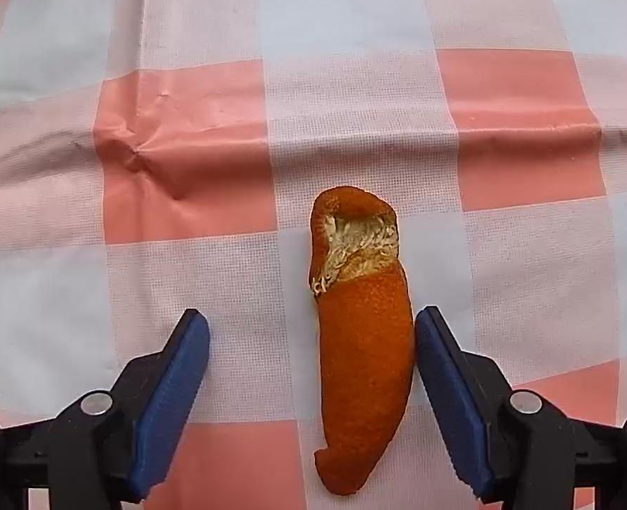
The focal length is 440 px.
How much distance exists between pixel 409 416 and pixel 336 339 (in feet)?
0.128

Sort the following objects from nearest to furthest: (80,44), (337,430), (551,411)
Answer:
1. (551,411)
2. (337,430)
3. (80,44)

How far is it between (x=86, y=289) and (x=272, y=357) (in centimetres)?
6.2

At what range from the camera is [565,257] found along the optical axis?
124mm

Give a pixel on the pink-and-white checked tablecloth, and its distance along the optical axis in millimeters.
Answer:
(321, 27), 126 millimeters

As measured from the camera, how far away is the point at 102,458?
0.066 meters

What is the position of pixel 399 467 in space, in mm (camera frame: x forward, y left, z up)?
(122, -26, -66)

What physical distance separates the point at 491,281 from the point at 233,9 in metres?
0.120

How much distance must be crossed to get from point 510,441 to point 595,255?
8.5 cm

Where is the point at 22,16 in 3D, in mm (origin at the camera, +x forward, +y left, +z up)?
(127, 119, 93)

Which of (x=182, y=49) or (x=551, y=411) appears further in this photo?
(x=182, y=49)

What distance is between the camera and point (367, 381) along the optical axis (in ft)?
0.343

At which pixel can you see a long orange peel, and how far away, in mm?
(362, 351), 105 mm

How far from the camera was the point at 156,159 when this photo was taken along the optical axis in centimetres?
12.3

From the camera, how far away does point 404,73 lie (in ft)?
0.412

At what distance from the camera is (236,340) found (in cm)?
12.3

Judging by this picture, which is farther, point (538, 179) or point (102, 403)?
point (538, 179)

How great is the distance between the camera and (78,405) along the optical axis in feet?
0.245

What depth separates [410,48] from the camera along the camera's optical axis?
0.126 meters
